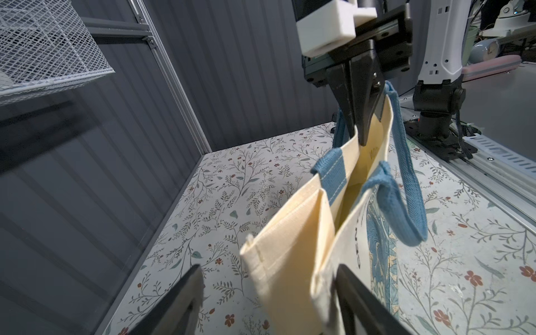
Determine whether the gripper is lined up with the bag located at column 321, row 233 to a tolerance of 5cm. -> Yes
